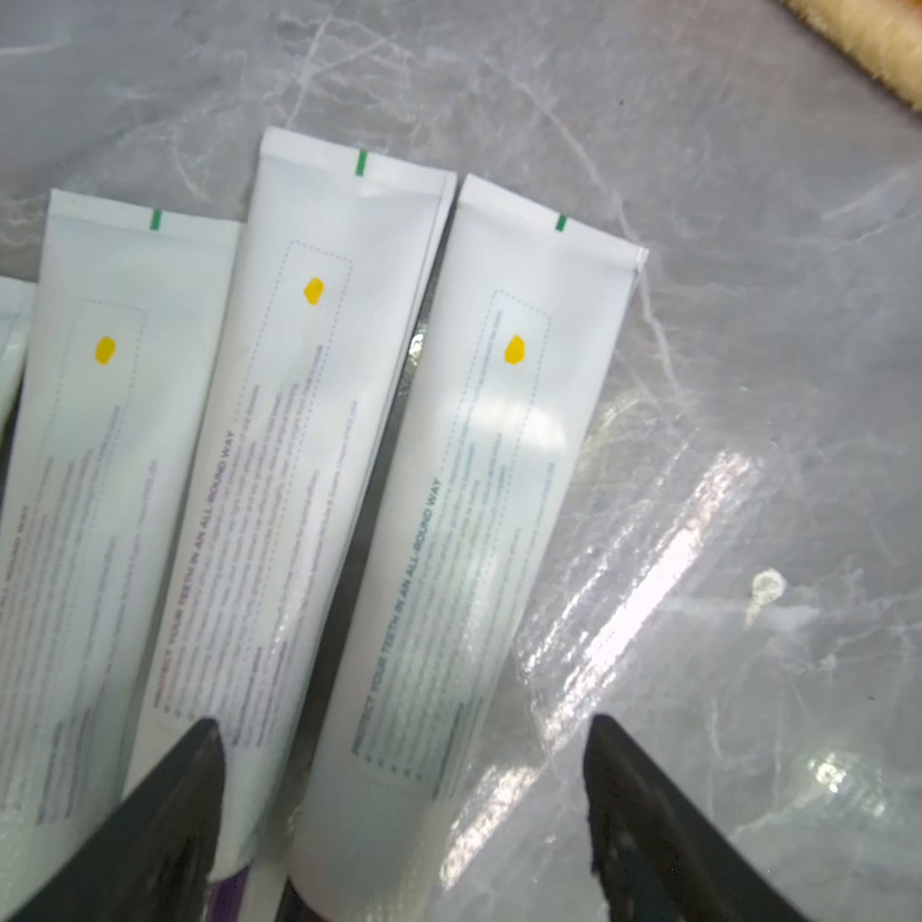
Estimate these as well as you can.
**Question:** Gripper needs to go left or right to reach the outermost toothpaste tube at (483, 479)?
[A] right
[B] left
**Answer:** [A] right

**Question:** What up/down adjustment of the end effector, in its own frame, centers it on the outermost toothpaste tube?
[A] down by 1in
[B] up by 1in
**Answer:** [B] up by 1in

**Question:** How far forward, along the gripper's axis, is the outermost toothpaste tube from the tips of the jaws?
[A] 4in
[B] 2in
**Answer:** [B] 2in

